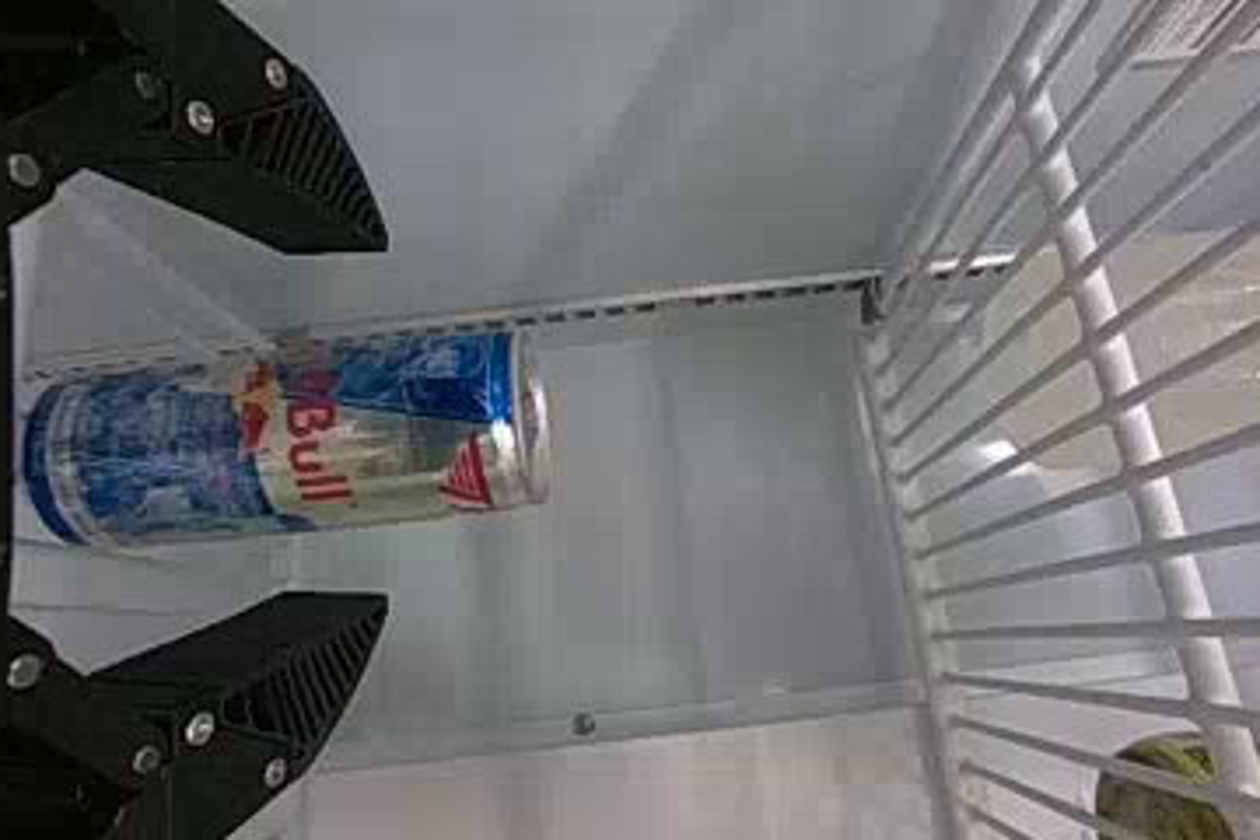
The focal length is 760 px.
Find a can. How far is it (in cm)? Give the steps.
Pixel: (334, 435)
Endpoints: (276, 357), (292, 531)
Apparent size = √((292 − 276)² + (531 − 357)²) = 175 px
Real size ≈ 4.8 cm
Depth = focal length × real size ÷ apparent size = 760 × 4.8 ÷ 175 = 20.8 cm
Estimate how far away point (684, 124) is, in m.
0.239
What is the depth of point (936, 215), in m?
0.286
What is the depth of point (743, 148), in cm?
25.4
